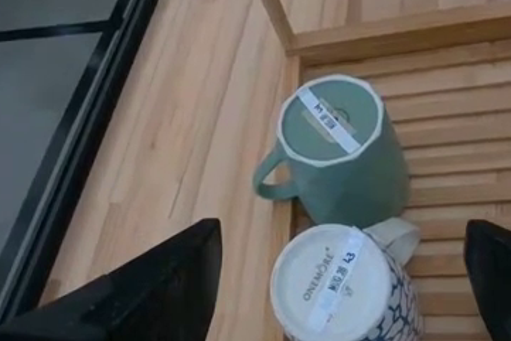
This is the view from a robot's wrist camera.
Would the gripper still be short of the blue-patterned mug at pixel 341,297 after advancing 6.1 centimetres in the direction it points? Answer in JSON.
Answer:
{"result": true}
